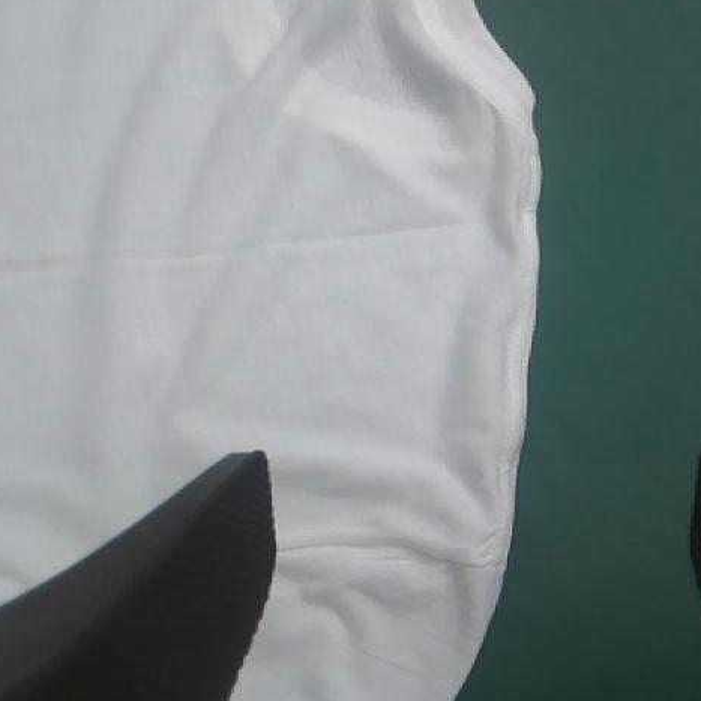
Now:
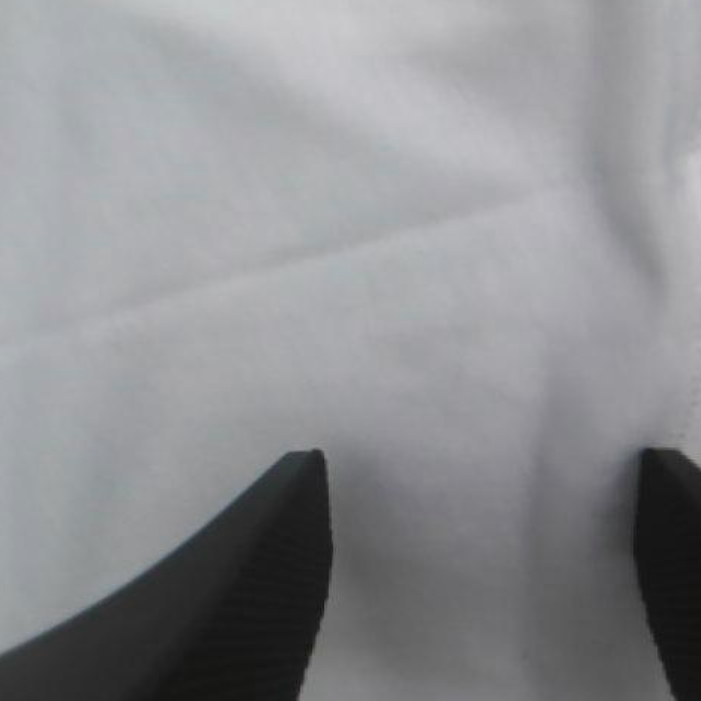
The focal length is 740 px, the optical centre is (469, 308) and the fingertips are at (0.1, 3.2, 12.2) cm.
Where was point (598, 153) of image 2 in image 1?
[492, 207]
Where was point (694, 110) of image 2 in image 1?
[525, 198]
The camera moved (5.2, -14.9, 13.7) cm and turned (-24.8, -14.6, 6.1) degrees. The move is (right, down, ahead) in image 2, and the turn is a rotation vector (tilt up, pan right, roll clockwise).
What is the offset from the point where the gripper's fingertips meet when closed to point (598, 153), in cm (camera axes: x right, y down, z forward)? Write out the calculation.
Match in image 1: (492, 207)
Lens distortion: small
Without the rotation = (492, 207) rotated by (24.8, 14.6, -6.1) degrees = (678, -194)
Disparity in y = -194 − 153 = -347 px
Pixels from centre = -194 − 308 = -502 px
Depth = (focal length × move down − pixels from centre × move ahead) ÷ disparity = (740 × (-14.9) − (-502) × 13.7) ÷ (-347) = (-11026 − (-6877.4)) ÷ (-347) = -4148.6 ÷ (-347) = 12.0 cm
Right of the camera = (x − centre x) × depth ÷ focal length = (598 − 469) × 12.0 ÷ 740 = 2.1 cm
Down from the camera = (y − centre y) × depth ÷ focal length = (153 − 308) × 12.0 ÷ 740 = -2.5 cm
Offset = (right, down, depth) − fingertips = (2.1, -2.5, 12.0) − (0.1, 3.2, 12.2) = (2.0, -5.7, -0.2) cm
Between the fingers? no
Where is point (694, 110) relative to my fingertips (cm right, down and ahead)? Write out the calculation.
Match in image 1: (525, 198)
Lens distortion: small
Without the rotation = (525, 198) rotated by (24.8, 14.6, -6.1) degrees = (721, -217)
Disparity in y = -217 − 110 = -327 px
Pixels from centre = -217 − 308 = -525 px
Depth = (focal length × move down − pixels from centre × move ahead) ÷ disparity = (740 × (-14.9) − (-525) × 13.7) ÷ (-327) = (-11026 − (-7192.5)) ÷ (-327) = -3833.5 ÷ (-327) = 11.7 cm
Right of the camera = (x − centre x) × depth ÷ focal length = (694 − 469) × 11.7 ÷ 740 = 3.6 cm
Down from the camera = (y − centre y) × depth ÷ focal length = (110 − 308) × 11.7 ÷ 740 = -3.1 cm
Offset = (right, down, depth) − fingertips = (3.6, -3.1, 11.7) − (0.1, 3.2, 12.2) = (3.5, -6.3, -0.5) cm
Between the fingers? no
